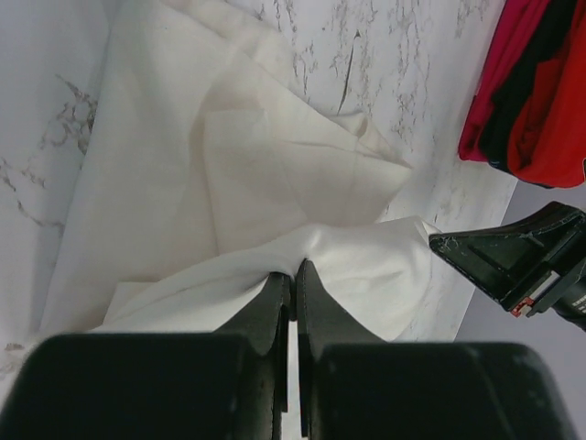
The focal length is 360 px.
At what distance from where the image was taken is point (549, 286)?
29.3cm

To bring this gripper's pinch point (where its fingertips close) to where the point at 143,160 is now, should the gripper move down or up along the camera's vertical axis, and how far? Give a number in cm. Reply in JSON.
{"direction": "up", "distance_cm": 5.4}

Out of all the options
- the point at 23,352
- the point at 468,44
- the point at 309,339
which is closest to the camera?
the point at 309,339

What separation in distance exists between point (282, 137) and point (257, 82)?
0.044 m

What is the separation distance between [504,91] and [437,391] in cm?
47.3

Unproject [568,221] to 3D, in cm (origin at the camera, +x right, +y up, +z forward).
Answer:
(22.0, 0.0, 28.9)

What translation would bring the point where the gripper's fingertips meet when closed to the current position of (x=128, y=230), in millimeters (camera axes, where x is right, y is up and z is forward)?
(-102, 13, 70)

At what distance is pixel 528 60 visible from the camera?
0.399 m

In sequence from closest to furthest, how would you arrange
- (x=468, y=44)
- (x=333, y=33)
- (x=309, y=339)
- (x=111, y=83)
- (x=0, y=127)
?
(x=309, y=339) → (x=0, y=127) → (x=111, y=83) → (x=333, y=33) → (x=468, y=44)

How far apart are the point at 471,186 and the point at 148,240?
466mm

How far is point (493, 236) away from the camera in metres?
0.315

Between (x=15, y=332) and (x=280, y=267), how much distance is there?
172 mm

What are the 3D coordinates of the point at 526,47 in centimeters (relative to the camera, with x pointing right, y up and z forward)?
(25.8, 19.7, 40.1)

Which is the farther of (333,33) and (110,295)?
(333,33)

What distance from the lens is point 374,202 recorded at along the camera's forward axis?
35.9 centimetres

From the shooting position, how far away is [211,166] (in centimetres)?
23.5

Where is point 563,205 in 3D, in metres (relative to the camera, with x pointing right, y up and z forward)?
(0.229, 0.014, 0.305)

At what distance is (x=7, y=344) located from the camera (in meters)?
0.199

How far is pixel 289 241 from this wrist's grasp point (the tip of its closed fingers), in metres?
0.012

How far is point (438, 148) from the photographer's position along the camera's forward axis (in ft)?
1.393

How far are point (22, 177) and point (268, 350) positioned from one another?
19.3 centimetres

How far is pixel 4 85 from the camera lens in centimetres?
15.8

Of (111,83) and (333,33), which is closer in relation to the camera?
(111,83)

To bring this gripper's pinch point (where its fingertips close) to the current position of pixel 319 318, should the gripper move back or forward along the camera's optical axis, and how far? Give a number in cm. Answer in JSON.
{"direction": "back", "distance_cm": 6.5}

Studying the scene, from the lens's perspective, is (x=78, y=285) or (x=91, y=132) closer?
(x=91, y=132)

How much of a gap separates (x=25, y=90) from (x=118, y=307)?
13.1cm

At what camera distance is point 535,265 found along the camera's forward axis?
11.99 inches
